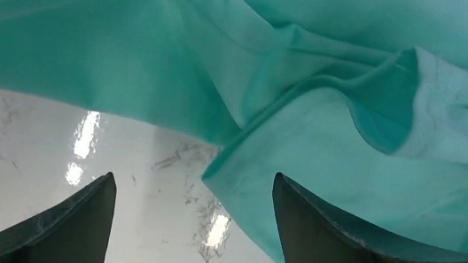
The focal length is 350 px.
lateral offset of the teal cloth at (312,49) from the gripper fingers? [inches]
right: 2.3
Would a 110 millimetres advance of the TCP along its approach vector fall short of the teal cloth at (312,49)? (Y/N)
N
